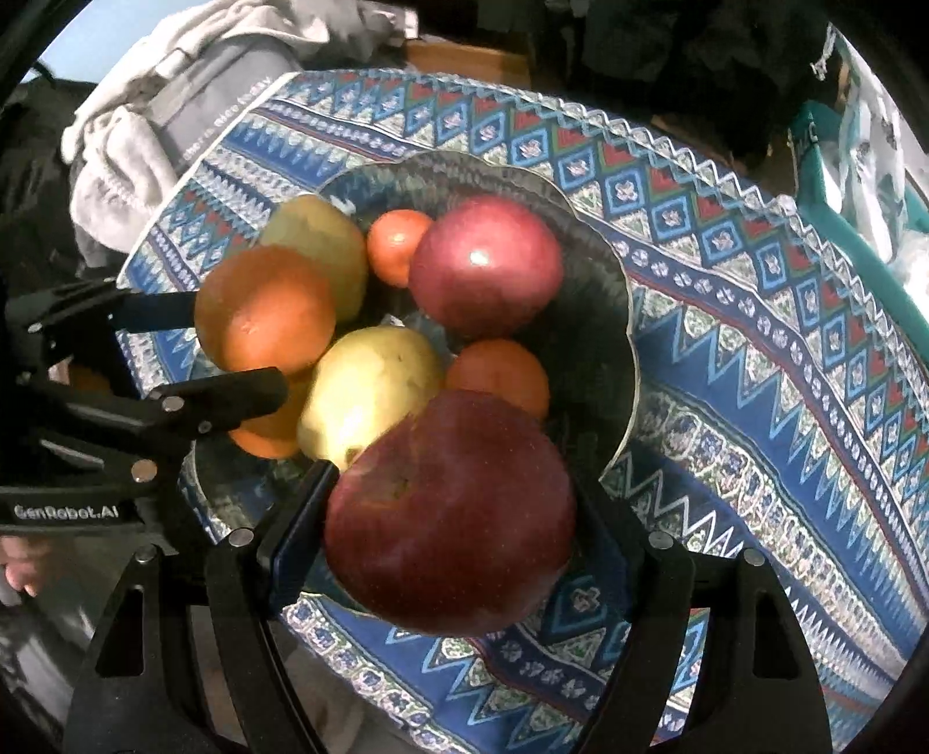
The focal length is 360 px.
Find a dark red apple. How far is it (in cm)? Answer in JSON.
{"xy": [485, 268], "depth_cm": 13.7}
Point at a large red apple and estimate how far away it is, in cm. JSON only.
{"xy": [450, 525], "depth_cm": 7.5}
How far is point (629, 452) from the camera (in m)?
0.147
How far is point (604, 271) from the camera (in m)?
0.136
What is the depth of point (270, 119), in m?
0.288
